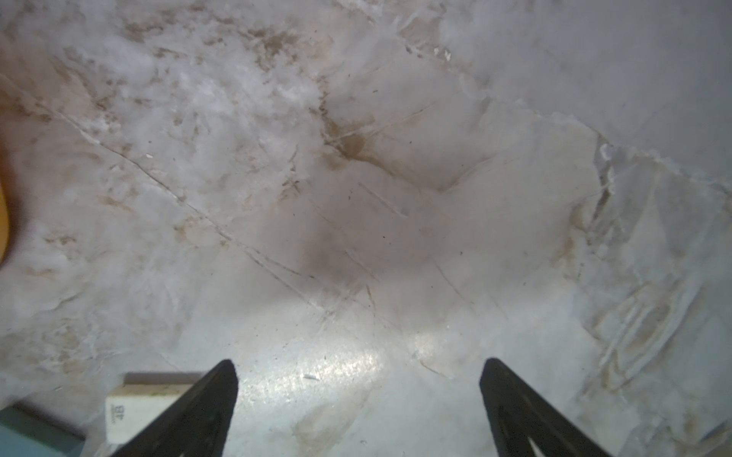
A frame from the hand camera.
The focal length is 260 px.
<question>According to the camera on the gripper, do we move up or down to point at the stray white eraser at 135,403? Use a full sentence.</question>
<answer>Going by the hand-eye camera, the hand must shift toward the stray white eraser at 135,403 down.</answer>
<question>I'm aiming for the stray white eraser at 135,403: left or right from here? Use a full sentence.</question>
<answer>Horizontally, the stray white eraser at 135,403 is offset from the gripper to the left.</answer>
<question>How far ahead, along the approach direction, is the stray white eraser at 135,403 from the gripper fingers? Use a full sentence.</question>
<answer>In the gripper's forward direction, the gap from the tips to the stray white eraser at 135,403 measures 0.6 inches.</answer>
